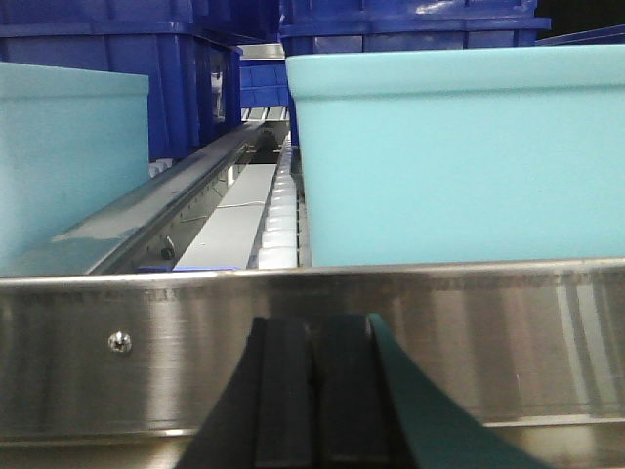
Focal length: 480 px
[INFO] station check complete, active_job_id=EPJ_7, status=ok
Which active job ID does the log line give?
The active job ID is EPJ_7.
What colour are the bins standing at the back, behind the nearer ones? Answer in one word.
Blue
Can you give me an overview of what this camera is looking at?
The camera faces a metal frame that holds plastic bins, with a row of small pale rollers running away from the view between them. More bins stand further back. A dark, blurry shape, probably part of the gripper, sticks up from the bottom edge.
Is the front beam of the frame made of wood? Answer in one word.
Metal
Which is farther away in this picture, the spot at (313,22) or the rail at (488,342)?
The spot at (313,22).
